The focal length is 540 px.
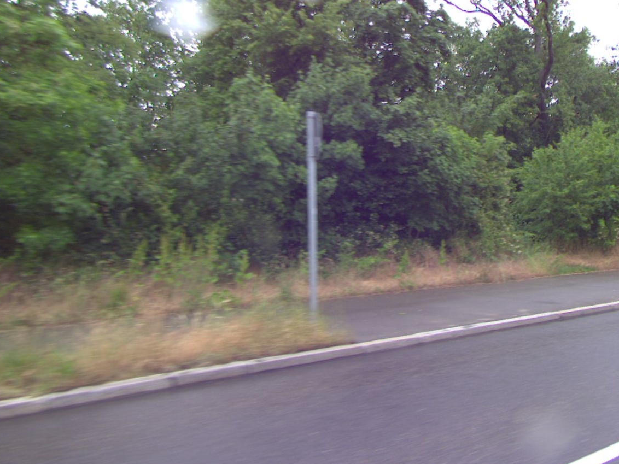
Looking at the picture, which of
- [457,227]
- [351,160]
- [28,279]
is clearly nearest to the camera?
[28,279]

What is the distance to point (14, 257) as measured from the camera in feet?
34.6

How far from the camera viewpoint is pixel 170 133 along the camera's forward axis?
11.6 metres

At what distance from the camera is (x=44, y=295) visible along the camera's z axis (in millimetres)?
9784

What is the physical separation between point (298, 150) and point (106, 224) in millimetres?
4473

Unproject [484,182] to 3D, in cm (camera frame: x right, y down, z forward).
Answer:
(549, -150, 1648)

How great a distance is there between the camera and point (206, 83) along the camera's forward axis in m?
15.2

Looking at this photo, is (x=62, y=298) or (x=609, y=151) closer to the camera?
(x=62, y=298)

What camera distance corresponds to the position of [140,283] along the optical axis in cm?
1023

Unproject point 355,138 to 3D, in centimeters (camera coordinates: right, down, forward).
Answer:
(121, -233, 1380)

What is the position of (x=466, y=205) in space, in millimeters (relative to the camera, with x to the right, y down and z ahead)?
(4505, -726, 15167)

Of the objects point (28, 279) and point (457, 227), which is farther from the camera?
point (457, 227)

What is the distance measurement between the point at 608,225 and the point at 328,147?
1119 centimetres

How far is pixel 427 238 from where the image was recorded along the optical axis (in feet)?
54.9

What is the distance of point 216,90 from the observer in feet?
53.8

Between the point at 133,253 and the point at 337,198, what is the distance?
5.88 m

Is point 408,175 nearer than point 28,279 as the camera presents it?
No

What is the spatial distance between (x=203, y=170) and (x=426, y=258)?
6733 millimetres

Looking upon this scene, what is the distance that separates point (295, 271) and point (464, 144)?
23.1ft

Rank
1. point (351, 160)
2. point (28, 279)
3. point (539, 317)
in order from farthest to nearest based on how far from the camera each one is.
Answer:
1. point (351, 160)
2. point (28, 279)
3. point (539, 317)

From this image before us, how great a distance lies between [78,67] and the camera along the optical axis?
1427 centimetres

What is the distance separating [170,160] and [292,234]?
352 cm

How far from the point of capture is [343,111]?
1284 centimetres
